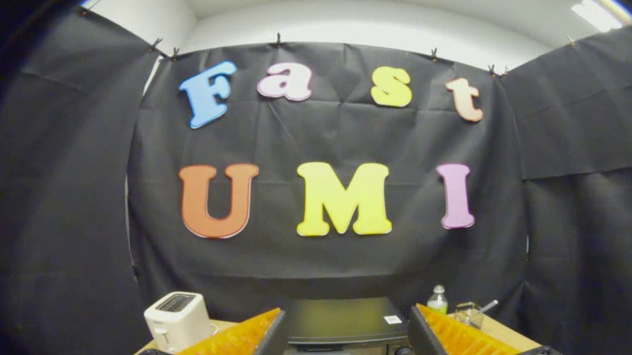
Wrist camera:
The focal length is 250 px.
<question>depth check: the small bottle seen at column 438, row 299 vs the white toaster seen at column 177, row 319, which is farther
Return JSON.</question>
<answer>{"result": "small bottle"}</answer>
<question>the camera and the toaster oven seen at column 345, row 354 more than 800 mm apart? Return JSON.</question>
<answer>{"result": false}</answer>
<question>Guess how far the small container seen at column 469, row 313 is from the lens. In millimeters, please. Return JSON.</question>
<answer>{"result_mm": 586}</answer>
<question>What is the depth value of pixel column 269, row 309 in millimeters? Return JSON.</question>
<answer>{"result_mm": 780}</answer>
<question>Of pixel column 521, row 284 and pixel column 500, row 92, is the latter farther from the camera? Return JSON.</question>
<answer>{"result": true}</answer>
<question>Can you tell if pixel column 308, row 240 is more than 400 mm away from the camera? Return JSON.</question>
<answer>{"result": true}</answer>
